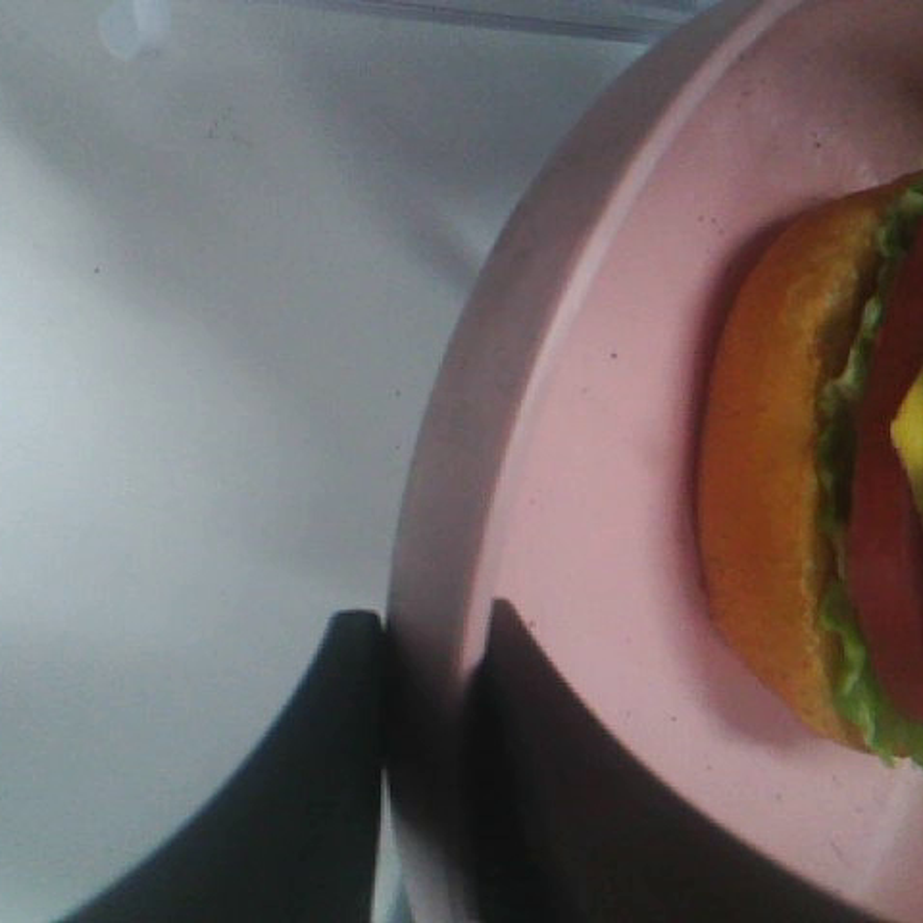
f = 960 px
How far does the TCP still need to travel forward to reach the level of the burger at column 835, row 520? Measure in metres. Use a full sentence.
In the pointing direction, the distance still to close between the jaws and the burger at column 835, row 520 is 0.028 m.
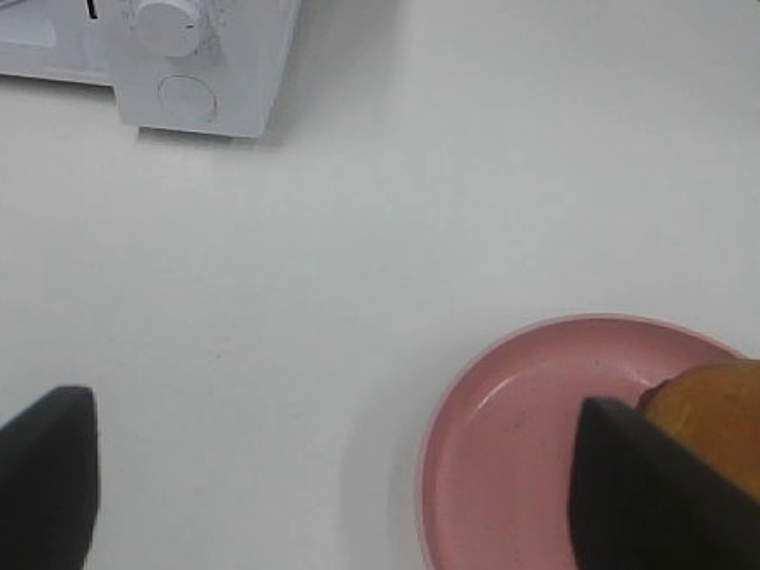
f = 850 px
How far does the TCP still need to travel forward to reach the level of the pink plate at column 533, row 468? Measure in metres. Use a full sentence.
In the pointing direction, the distance still to close between the jaws and the pink plate at column 533, row 468 is 0.242 m.
